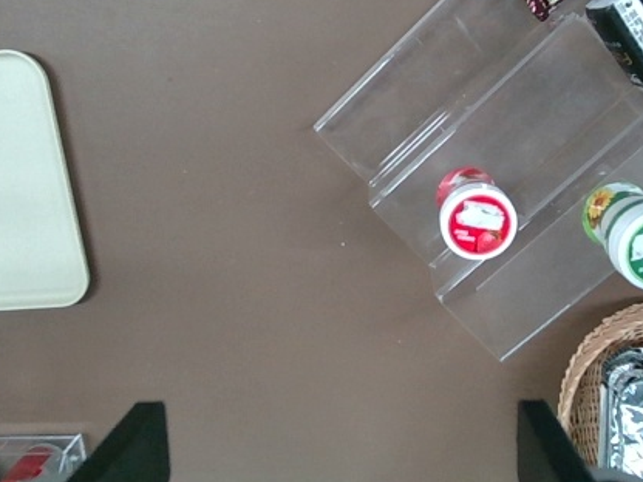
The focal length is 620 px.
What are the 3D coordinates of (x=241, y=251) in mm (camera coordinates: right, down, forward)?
(-79, 9, 627)

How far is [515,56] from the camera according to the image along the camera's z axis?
0.527 m

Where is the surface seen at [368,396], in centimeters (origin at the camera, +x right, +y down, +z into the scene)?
(5.1, 16.3, 65.9)

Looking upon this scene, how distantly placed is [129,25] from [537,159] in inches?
15.63

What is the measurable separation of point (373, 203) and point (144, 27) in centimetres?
26.5

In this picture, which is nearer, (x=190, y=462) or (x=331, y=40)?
(x=331, y=40)

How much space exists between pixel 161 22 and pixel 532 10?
331mm

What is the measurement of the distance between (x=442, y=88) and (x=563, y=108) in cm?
11.3

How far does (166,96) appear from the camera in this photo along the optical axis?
587 millimetres

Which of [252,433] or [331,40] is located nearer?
[331,40]

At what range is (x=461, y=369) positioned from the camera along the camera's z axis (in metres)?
0.637

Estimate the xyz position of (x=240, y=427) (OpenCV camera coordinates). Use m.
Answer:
(-0.085, 0.199, 0.691)

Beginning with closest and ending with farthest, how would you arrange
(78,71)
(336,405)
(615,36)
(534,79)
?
(615,36) < (534,79) < (78,71) < (336,405)

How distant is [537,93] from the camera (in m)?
0.537

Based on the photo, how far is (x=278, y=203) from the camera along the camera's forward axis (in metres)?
0.605

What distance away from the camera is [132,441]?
129mm

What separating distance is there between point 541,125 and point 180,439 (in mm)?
517

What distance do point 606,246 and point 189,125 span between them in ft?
1.287

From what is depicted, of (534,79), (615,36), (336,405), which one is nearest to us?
(615,36)

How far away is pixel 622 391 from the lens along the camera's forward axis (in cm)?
55.9

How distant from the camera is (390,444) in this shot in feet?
2.208

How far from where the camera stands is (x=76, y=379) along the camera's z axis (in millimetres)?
698

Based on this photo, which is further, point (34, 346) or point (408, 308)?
point (34, 346)
